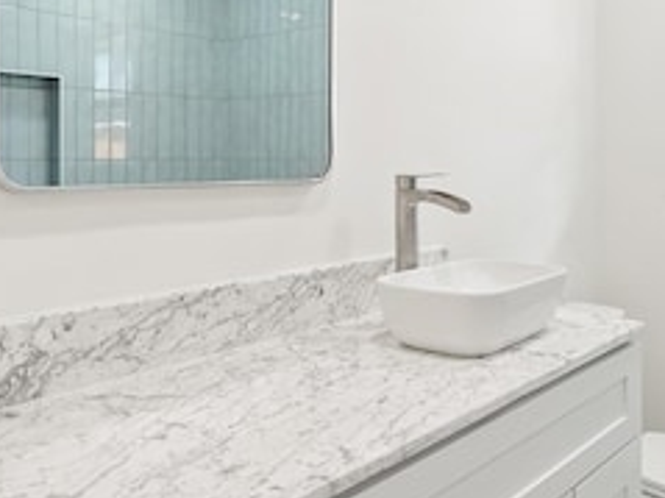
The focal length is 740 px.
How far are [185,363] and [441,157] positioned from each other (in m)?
0.77

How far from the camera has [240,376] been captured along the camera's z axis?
1173mm

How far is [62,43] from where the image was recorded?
1.11 metres

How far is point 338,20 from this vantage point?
4.74 feet

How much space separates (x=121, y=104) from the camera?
1182mm

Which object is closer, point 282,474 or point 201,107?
point 282,474

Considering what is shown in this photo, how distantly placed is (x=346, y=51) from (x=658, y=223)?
4.17ft

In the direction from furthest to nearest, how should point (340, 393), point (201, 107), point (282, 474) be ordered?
point (201, 107) → point (340, 393) → point (282, 474)

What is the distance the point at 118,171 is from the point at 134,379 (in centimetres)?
31

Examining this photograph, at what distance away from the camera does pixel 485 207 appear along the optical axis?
185cm

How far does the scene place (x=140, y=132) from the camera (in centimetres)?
121

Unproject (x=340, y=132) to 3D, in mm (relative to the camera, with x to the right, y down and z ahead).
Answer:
(25, -238, 1482)

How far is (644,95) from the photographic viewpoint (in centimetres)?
219

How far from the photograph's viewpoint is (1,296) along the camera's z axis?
1.09 meters

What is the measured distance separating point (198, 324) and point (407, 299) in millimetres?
338

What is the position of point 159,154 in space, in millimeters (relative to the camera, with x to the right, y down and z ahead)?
(-262, -157, 1228)

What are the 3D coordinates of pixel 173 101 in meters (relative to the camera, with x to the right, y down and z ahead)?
(-0.25, -0.25, 1.24)

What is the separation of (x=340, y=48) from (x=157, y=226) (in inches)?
20.0

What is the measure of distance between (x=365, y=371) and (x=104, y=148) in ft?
1.69

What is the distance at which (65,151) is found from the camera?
113 centimetres

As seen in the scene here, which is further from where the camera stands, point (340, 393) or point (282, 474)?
point (340, 393)

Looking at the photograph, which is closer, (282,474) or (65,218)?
(282,474)

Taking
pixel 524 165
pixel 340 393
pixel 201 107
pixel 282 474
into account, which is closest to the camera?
pixel 282 474
